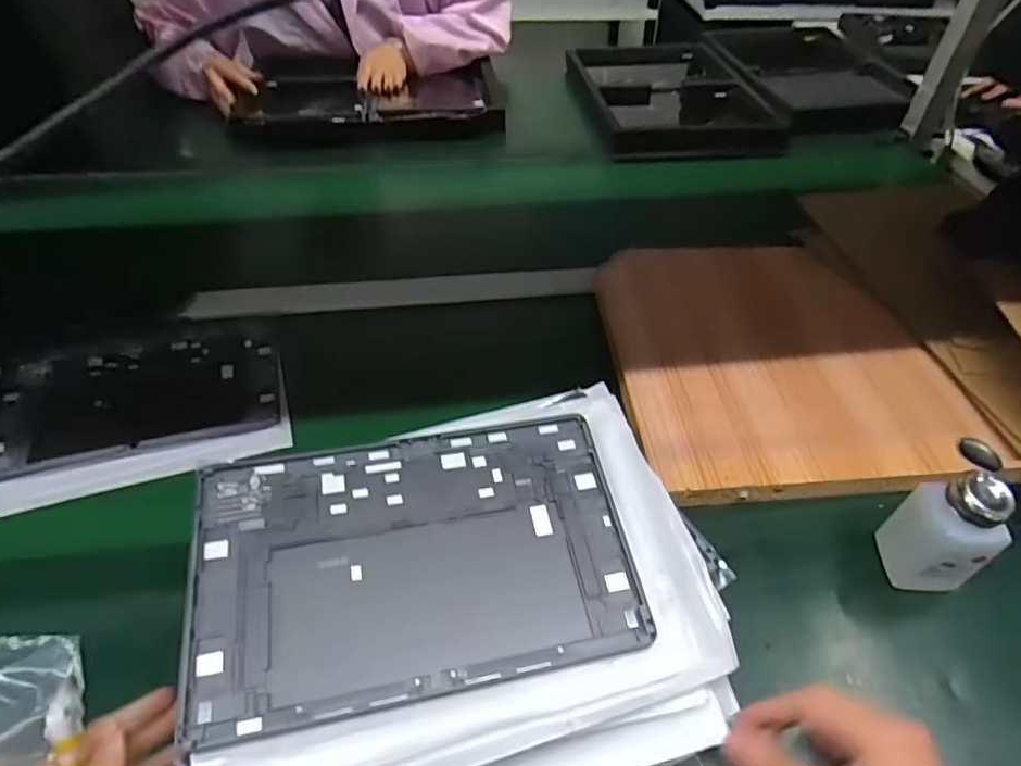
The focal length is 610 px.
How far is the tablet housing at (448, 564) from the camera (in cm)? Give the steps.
Edges: (184, 630), (623, 531)
True size ≈ 27.6 cm
Apparent size = √((623 - 184)² + (630 - 531)²) = 450 px
Depth = focal length × true size / apparent size = 610 × 27.6 / 450 = 37.4 cm
